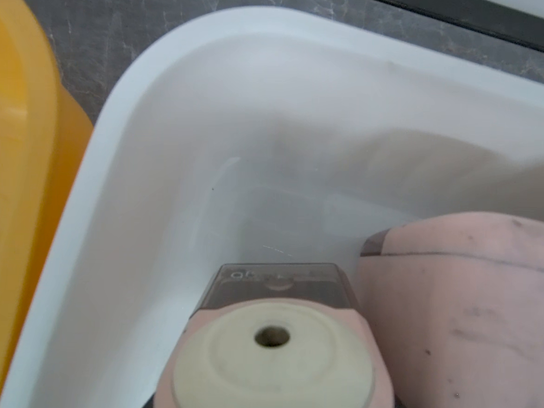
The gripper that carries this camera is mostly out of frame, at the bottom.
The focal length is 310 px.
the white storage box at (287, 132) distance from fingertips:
4 inches.
